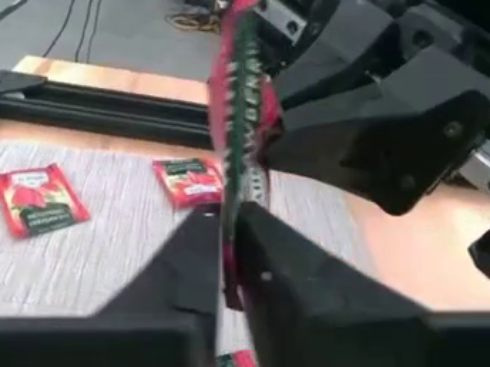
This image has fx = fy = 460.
Q1. Would you mind estimating how wide the red tea sachet at 40,204 is?
1) 9.0cm
2) 5.9cm
3) 13.6cm
4) 20.5cm
A1. 2)

